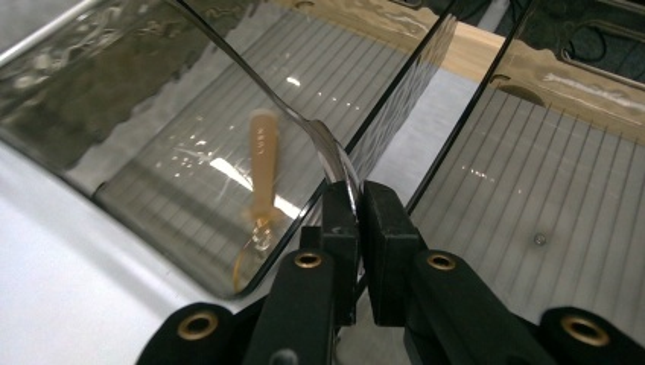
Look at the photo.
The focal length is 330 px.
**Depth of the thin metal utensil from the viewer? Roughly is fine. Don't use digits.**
Two hundred forty-nine millimetres

